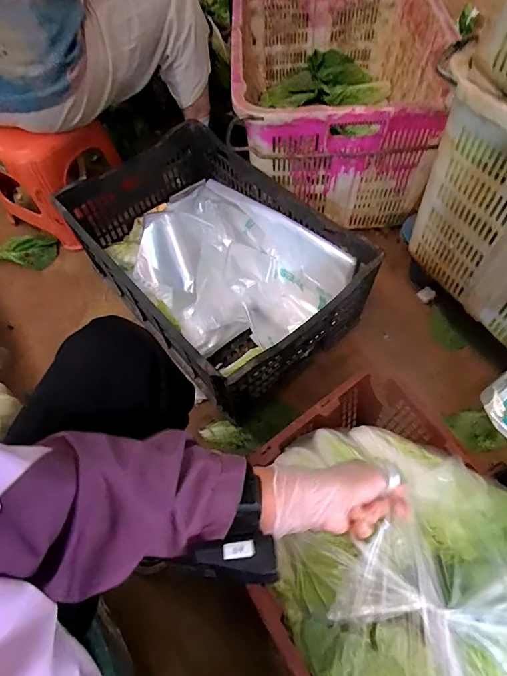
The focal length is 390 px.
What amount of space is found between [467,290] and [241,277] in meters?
0.440

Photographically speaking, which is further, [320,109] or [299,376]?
[299,376]

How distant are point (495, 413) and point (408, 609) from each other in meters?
0.239

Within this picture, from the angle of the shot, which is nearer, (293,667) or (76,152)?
(293,667)

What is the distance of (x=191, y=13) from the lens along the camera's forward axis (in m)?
1.006

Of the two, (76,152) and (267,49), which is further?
(267,49)

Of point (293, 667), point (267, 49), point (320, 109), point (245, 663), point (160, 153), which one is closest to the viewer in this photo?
point (293, 667)

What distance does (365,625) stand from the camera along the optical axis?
376 mm

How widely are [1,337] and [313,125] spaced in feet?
2.691

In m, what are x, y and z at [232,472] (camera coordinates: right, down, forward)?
(-0.019, 0.123, 0.360)

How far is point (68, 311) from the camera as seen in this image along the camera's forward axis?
3.132 ft

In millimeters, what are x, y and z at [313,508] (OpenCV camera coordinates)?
(57, 160, 370)

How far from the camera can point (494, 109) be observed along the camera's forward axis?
49.4cm

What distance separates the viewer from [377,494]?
395mm

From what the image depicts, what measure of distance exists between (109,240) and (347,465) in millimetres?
840

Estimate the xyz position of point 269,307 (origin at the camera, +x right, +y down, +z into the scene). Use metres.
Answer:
(0.034, -0.067, 0.866)

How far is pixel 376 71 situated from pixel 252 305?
3.389 ft

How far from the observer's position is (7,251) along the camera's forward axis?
1.023m

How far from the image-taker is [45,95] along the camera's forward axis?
814 mm

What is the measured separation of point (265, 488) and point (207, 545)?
0.232 feet

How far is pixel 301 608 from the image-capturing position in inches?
16.75

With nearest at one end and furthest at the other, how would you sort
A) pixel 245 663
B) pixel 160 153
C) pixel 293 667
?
pixel 293 667
pixel 245 663
pixel 160 153

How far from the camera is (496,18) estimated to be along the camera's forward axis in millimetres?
455
